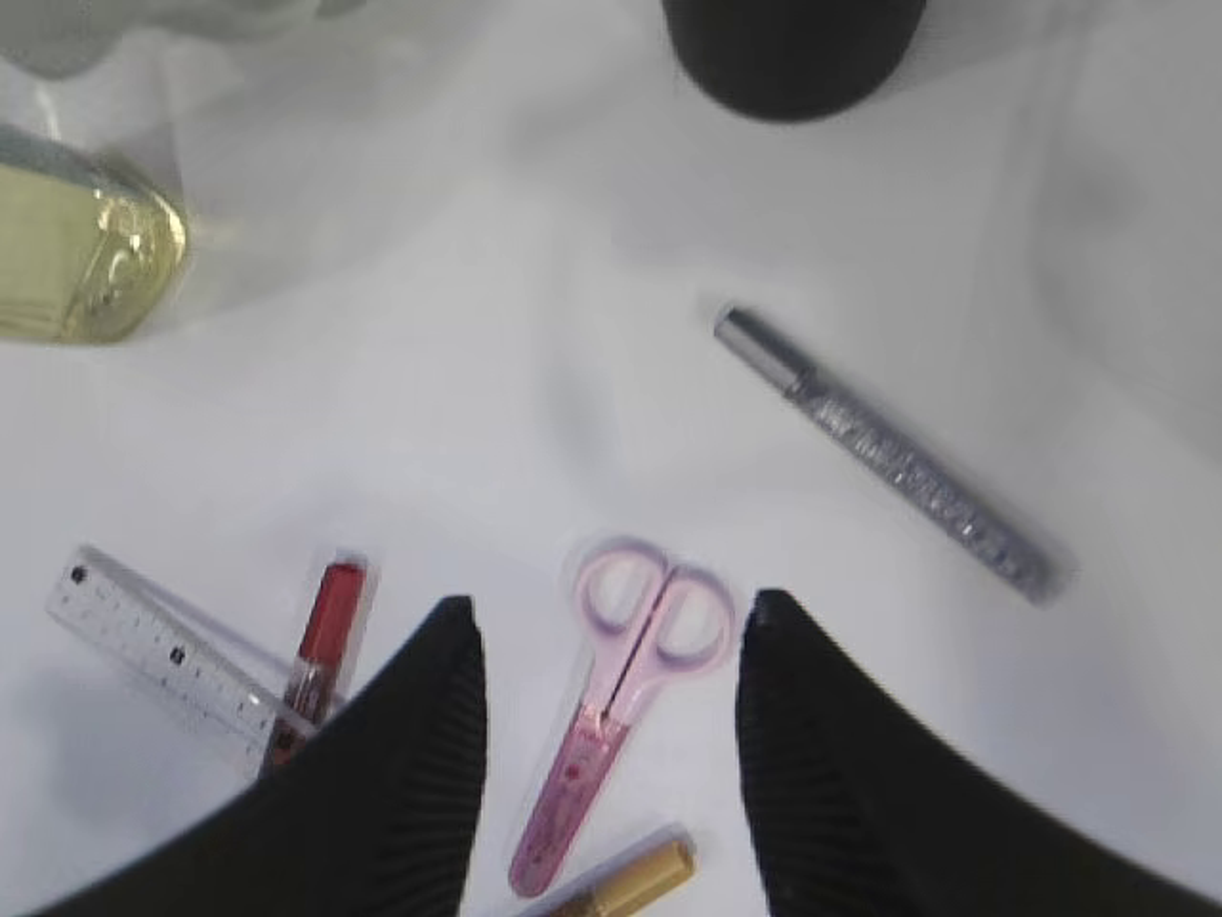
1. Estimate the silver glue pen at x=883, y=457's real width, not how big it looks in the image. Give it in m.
0.016 m.
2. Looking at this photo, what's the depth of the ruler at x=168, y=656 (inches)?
13.0 in.
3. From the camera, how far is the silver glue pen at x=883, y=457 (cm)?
29.0 cm.
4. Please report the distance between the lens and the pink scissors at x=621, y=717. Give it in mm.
309 mm.
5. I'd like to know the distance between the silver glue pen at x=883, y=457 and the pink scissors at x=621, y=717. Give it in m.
0.119 m.
